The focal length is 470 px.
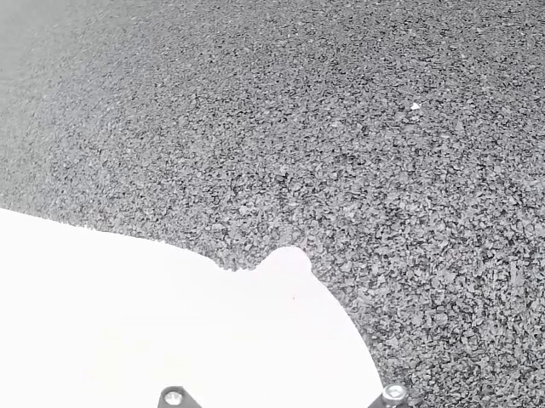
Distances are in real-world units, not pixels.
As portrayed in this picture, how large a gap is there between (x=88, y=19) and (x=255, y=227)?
22.3 centimetres

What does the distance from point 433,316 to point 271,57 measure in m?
0.11

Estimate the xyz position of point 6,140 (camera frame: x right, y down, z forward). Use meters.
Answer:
(-0.156, -0.041, 0.223)

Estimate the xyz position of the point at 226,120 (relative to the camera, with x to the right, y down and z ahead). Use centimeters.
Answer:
(-1.8, -3.2, 16.0)

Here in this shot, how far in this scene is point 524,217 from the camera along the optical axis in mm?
106

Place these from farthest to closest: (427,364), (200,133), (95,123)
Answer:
(95,123), (200,133), (427,364)

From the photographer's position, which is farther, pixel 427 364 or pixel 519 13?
pixel 519 13

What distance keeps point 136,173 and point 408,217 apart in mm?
97

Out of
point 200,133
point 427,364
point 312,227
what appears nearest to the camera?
point 427,364

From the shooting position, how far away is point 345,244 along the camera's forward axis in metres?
0.12

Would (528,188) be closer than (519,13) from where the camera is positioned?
Yes

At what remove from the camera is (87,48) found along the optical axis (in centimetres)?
23.8

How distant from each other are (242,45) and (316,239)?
0.10 metres

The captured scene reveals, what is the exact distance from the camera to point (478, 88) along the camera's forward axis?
0.13 meters

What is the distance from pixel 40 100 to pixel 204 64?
0.12m

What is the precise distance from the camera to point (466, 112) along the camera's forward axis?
0.420 ft

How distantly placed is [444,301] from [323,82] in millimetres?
85

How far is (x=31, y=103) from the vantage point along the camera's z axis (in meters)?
0.23

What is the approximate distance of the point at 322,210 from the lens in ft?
0.42

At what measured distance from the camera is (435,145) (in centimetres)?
12.6

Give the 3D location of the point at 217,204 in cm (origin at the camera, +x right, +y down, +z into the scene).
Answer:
(-1.8, -0.3, 14.2)

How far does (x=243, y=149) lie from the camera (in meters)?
0.15

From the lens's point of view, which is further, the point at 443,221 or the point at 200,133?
the point at 200,133
